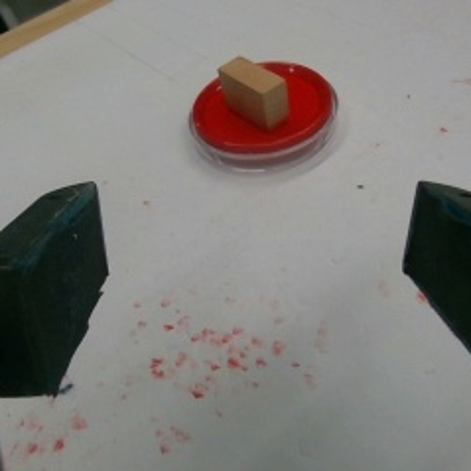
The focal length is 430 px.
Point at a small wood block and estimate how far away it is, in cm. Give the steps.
Pixel: (251, 93)
Endpoints: (219, 67), (288, 113)
Apparent size = sqrt((288 - 219)^2 + (113 - 67)^2) = 83 px
Real size ≈ 4.2 cm
Depth = focal length * real size / apparent size = 430 * 4.2 / 83 = 21.8 cm
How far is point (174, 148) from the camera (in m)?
0.243
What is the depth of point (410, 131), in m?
0.220
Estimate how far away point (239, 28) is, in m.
0.313
